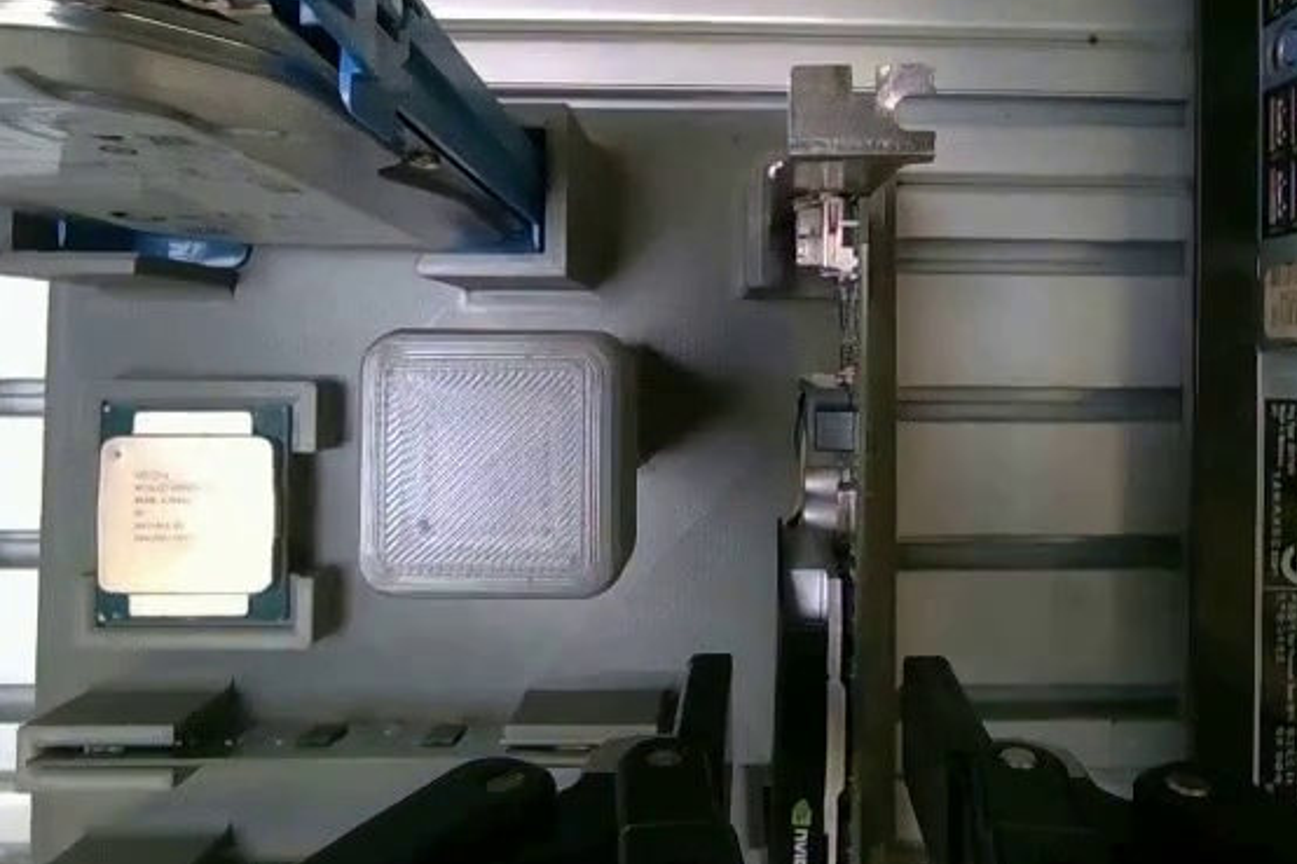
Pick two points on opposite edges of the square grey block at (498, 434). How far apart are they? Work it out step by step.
True size ≈ 2.8 cm
Opposite edges: (498, 333), (498, 598)
Size in the image = 598 − 333 = 265 px
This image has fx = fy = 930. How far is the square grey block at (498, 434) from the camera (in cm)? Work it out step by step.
Distance = focal length × true size / size in the image = 930 × 2.8 / 265 = 9.8 cm
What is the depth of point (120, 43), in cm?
9.6
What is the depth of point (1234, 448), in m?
0.23
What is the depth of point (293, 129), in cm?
12.6
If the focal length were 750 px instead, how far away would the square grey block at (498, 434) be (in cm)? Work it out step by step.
Distance = focal length × true size / size in the image = 750 × 2.8 / 265 = 7.9 cm
